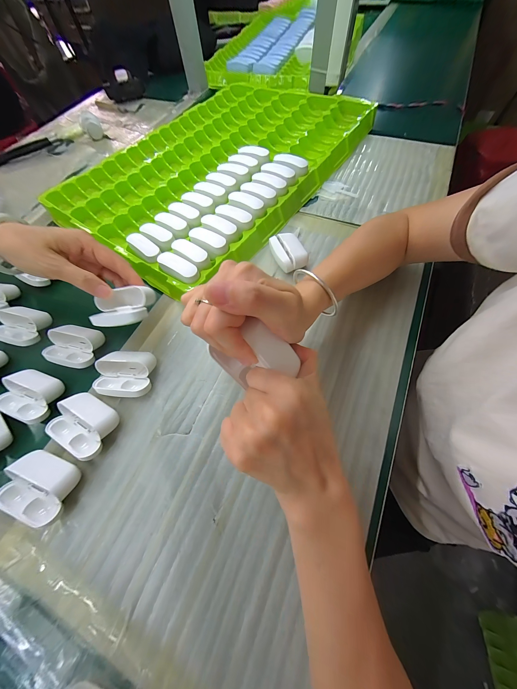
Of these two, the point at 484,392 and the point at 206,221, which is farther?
the point at 206,221

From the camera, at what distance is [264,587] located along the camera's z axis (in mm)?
186

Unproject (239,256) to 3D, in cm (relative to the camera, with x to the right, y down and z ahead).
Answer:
(-2.8, -12.8, 32.2)

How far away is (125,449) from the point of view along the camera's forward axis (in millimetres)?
239

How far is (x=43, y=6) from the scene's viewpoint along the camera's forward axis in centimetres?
144.5

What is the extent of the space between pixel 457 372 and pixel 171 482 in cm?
30.1

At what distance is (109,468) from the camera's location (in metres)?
0.234

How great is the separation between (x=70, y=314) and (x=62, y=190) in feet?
0.835

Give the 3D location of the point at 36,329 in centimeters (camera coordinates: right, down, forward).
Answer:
(-30.7, -2.1, 30.6)

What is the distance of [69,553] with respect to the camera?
0.657ft

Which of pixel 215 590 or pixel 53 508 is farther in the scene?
pixel 53 508

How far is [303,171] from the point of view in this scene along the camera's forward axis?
37.5 centimetres

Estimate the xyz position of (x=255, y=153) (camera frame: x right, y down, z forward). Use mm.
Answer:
(-5, -352, 406)

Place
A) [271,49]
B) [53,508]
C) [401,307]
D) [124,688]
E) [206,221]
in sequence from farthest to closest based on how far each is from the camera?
[271,49] > [206,221] > [401,307] > [53,508] > [124,688]

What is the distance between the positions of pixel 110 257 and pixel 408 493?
51.5cm

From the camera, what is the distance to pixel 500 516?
6.18 inches

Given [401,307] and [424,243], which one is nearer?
[424,243]

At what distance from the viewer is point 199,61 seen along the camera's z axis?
56.9 centimetres

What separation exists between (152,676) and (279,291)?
295mm

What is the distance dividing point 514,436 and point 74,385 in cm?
43.3

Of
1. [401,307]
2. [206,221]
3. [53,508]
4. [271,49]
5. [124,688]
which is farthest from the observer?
[271,49]

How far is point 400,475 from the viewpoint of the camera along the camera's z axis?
326 mm

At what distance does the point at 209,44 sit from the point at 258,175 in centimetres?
85.9
